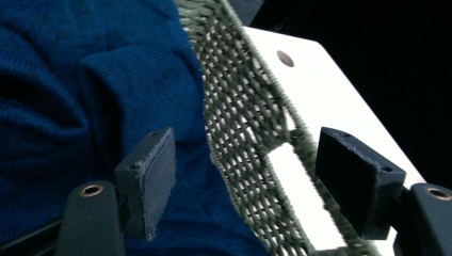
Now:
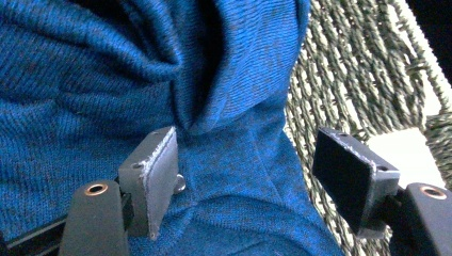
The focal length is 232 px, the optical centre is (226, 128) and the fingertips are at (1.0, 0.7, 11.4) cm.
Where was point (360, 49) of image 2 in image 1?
[246, 88]
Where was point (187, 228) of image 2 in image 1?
out of view
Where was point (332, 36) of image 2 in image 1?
[229, 81]
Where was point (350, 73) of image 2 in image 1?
[245, 106]
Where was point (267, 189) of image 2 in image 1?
[195, 211]
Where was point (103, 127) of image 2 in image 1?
[36, 183]
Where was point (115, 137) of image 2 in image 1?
[48, 189]
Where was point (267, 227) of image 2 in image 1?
[191, 243]
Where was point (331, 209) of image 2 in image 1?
[256, 219]
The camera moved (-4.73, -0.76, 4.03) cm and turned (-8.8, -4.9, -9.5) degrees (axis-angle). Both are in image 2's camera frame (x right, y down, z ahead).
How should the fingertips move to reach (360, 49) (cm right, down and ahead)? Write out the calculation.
Match in image 1: (246, 88)
Lens distortion: small
Corrected for the turn = (246, 88) rotated by (8.8, 4.9, 9.5) degrees = (277, 55)
Shift in x = 277 - 360 = -83 px
Pixels from centre = 277 - 226 = 51 px
Depth = (focal length * move right - pixels from centre * move ahead) / shift = (232 * (-4.73) - 51 * 4.03) / (-83) = (-1097.36 - 205.53) / (-83) = -1302.89 / (-83) = 15.7 cm
Right of the camera ~ 9.2 cm
Down from the camera ~ -5.4 cm
From the fingertips = (right, down, depth) - fingertips = (9.2, -5.4, 15.7) - (1.0, 0.7, 11.4) = (8.2, -6.1, 4.3) cm
Would closing now pinch that exact spot? no
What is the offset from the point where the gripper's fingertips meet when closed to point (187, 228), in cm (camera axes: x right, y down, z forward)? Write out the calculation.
Match in image 1: out of view, so can't triangulate
Depth by eye ~ 13.4 cm
Right of the camera = (x - centre x) * depth / focal length = (187 - 226) * 13.4 / 232 = -2.3 cm
Down from the camera = (y - centre y) * depth / focal length = (228 - 128) * 13.4 / 232 = 5.8 cm
From the fingertips = (right, down, depth) - fingertips = (-2.3, 5.8, 13.4) - (1.0, 0.7, 11.4) = (-3.3, 5.1, 2.0) cm
Would closing now pinch that exact spot? no
